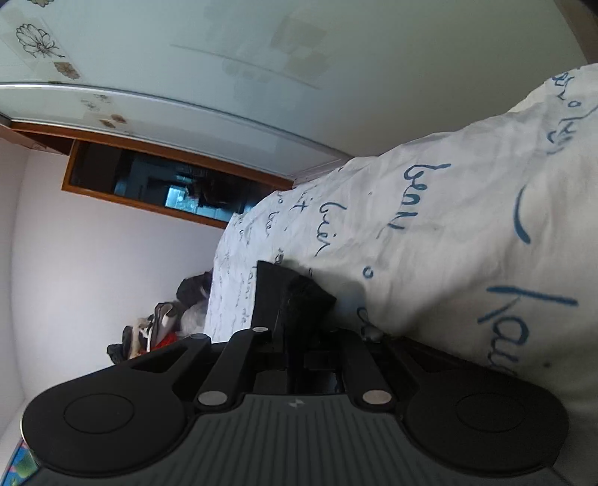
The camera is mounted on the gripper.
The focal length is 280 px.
Prompt: what is distance of point (173,245) to the camera
Give it in m.
Response: 2.38

Prompt: i need the depth for point (363,119)
Give it in m.
Response: 0.50

Prompt: I need to know which is nearer the camera, point (169,336) or point (289,46).
Response: point (289,46)

